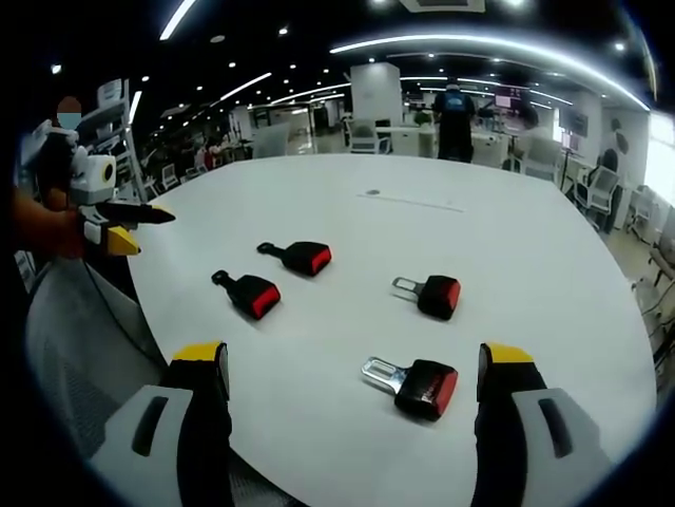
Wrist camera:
Question: Does the point at (518, 261) appear deeper in the image than the point at (325, 359)? (Y/N)
Answer: Y

Question: Quick one: depth of the point at (481, 167)?
Answer: 851 millimeters

Question: The point at (416, 74) is how far from the camera?
Answer: 3951 millimeters

Question: Next: the point at (345, 416) or the point at (385, 88), which is closer to the camera?
Answer: The point at (345, 416)

Question: Estimate depth: the point at (347, 177).
Answer: 781 millimeters

